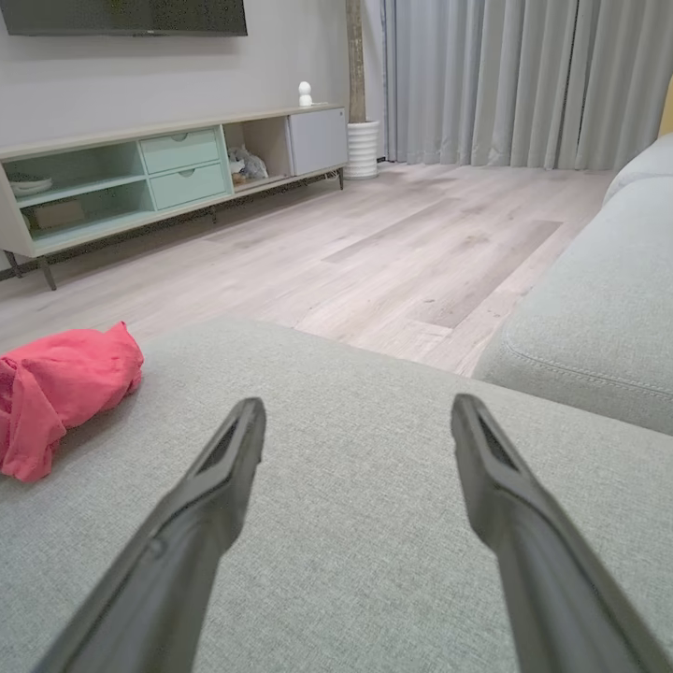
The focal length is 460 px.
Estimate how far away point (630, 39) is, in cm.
270.9
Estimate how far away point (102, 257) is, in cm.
215.0
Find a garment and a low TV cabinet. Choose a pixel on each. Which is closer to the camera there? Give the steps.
Garment: pixel (23, 401), depth ≈ 33.8 cm
Low TV cabinet: pixel (153, 177), depth ≈ 199.3 cm
Depths: 33.8 < 199.3
Closer: garment
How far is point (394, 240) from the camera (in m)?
2.05
